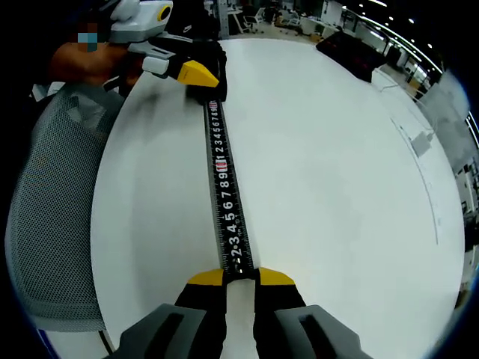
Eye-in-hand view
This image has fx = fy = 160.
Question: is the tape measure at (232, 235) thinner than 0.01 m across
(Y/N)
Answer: N.

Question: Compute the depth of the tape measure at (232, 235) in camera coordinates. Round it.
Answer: 12 cm.

